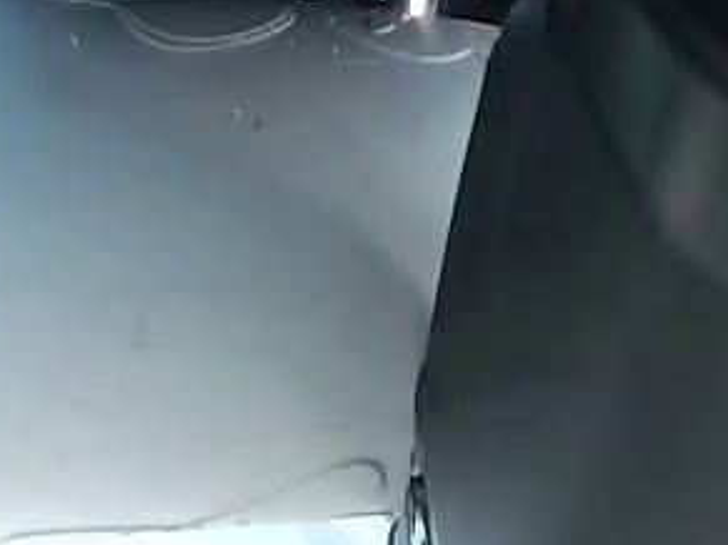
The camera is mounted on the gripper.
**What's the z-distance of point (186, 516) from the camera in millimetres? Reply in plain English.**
It's roughly 78 mm from the lens.

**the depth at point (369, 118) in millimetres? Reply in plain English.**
It's about 82 mm away.

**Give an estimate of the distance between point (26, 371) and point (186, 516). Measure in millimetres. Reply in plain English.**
Looks like 22 mm.

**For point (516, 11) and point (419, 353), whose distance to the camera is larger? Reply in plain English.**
That's point (419, 353).

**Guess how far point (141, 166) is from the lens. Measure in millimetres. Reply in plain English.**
Point (141, 166) sits about 75 mm away.

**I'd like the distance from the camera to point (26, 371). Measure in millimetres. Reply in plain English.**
Roughly 73 mm from the viewpoint.

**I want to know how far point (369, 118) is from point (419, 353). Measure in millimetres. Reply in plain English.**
Just about 26 mm.

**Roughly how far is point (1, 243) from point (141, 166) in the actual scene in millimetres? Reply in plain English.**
Close to 16 mm.

